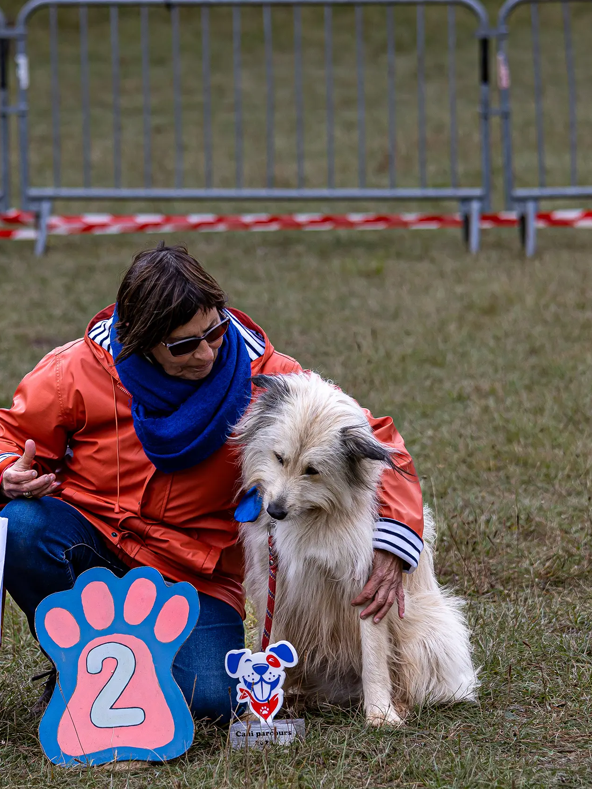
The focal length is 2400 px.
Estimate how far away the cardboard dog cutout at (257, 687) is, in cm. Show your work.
Opposite edges: (270, 644), (270, 725)
Real size ≈ 22.4 cm
Size in the image = 725 - 644 = 81 px
Depth = focal length × real size / size in the image = 2400 × 22.4 / 81 = 663.7 cm
